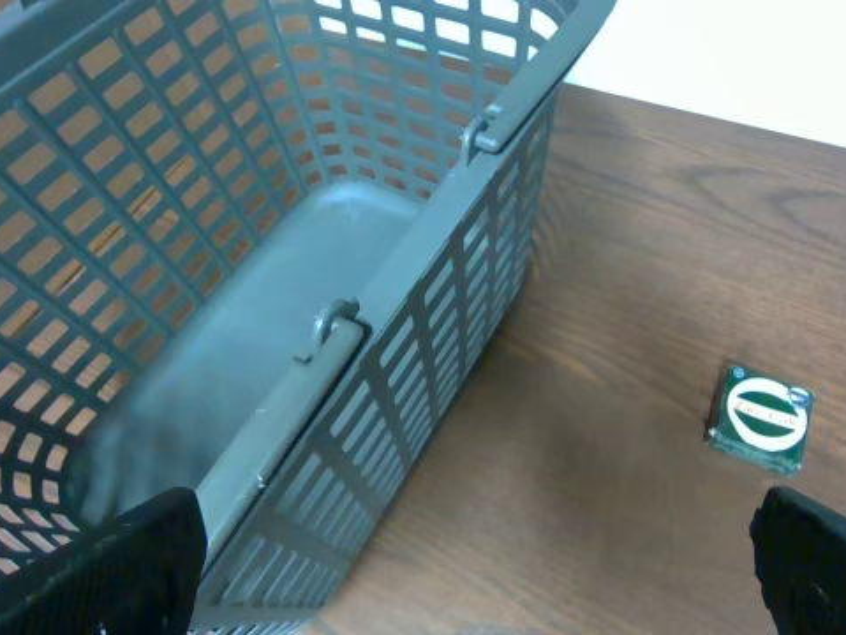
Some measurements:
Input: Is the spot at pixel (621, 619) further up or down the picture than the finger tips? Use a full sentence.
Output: In the picture, the spot at pixel (621, 619) appears further down.
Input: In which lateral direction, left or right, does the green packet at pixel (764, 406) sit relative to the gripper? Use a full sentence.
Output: Horizontally, the green packet at pixel (764, 406) is offset from the gripper to the right.
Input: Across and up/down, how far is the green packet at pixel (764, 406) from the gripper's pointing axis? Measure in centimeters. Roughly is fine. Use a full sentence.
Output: In the gripper's own frame, pointing the fingers straight at the green packet at pixel (764, 406) calls for a shift of 21cm right and 17cm down.
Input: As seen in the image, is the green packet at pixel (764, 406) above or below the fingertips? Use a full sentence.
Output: The green packet at pixel (764, 406) appears above the fingertips in the image.
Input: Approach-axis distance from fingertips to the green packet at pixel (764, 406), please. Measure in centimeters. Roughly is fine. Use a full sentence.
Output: To be level with the green packet at pixel (764, 406), the gripper must still advance 28cm.
